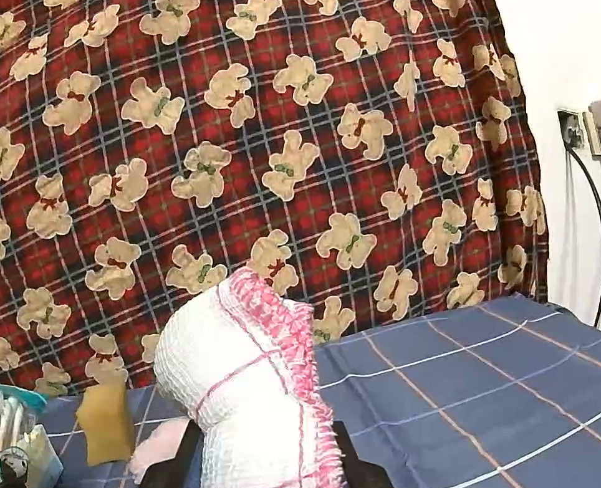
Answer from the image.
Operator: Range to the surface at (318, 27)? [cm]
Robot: Approximately 45.6 centimetres.
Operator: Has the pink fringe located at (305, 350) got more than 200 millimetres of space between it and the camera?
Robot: No
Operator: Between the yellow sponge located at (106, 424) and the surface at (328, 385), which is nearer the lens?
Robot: The yellow sponge located at (106, 424) sits closer.
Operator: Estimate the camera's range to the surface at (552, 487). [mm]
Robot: Depth: 169 millimetres.
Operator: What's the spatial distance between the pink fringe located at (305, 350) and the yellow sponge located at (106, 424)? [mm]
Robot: That's roughly 248 millimetres.
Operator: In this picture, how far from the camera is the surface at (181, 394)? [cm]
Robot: It's 10.5 centimetres away.
